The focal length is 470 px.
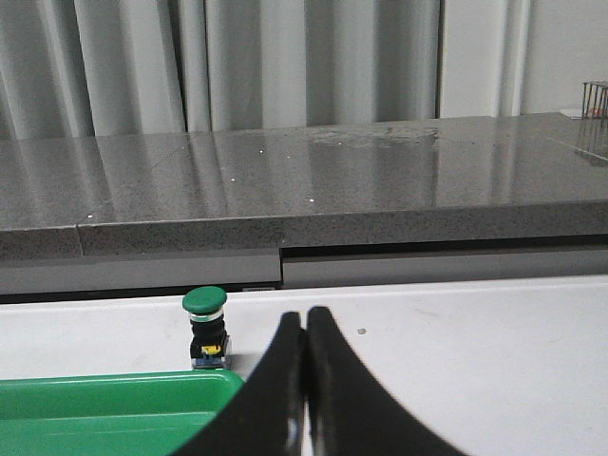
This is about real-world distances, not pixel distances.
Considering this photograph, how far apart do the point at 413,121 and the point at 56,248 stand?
83.3 cm

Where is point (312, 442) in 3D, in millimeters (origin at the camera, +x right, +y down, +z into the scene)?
(2, 45, 94)

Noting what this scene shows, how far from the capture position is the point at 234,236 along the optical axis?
0.531 m

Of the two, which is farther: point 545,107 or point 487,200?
point 545,107

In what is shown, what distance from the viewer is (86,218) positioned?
0.552 meters

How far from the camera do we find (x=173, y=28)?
1053 mm

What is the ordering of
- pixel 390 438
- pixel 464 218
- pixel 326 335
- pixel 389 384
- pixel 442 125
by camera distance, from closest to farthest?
1. pixel 390 438
2. pixel 326 335
3. pixel 389 384
4. pixel 464 218
5. pixel 442 125

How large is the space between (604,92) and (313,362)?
46.28 inches

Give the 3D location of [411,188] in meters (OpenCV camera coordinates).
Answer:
(0.141, -0.036, 0.597)

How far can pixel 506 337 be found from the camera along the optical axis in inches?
17.90

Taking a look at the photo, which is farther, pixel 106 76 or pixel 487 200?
pixel 106 76

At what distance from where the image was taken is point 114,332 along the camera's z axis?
0.502m

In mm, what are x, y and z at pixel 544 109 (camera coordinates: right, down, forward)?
(567, -250, 1098)

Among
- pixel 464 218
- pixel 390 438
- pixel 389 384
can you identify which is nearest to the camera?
pixel 390 438

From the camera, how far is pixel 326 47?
1.073 meters

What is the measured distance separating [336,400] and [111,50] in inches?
45.75

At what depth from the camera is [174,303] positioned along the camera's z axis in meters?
0.551

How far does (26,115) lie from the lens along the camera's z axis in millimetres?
1109

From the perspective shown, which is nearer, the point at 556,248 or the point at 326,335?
the point at 326,335

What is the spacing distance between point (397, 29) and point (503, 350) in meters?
0.831

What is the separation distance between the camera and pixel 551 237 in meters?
0.547

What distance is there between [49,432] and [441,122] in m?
0.950

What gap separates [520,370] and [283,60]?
0.856m
